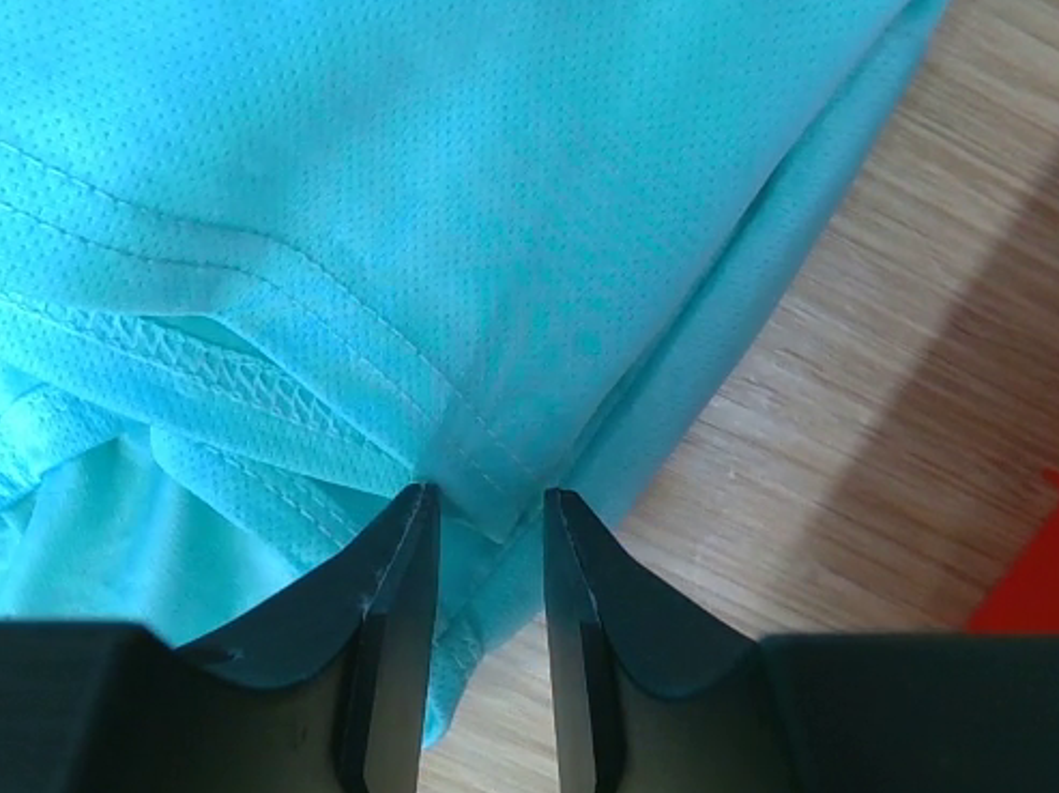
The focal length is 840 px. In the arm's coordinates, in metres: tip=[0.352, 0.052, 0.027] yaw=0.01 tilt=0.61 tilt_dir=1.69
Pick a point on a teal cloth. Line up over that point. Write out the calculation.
Teal cloth: at (237, 213)
Going straight down, the gripper lands at: (485, 506)
Offset right in the picture ≈ -0.035 m
Offset up in the picture ≈ 0.051 m
Picture right, in the arm's axes = (cos(yaw), sin(yaw)) = (cos(0.01), sin(0.01)) = (1.000, 0.010)
Picture up, in the arm's axes = (-sin(yaw), cos(yaw)) = (-0.010, 1.000)
Move = offset right × picture right + offset up × picture up = -0.035 × (1.000, 0.010) + 0.051 × (-0.010, 1.000) = (-0.036, 0.051) m
New position = tip + move = (0.352, 0.052) + (-0.036, 0.051) = (0.316, 0.103) m
Distance to move = √((-0.036)² + 0.051²) = 0.062 m
Lined up already (within 0.02 m)? 0.062 ≥ 0.02, so no
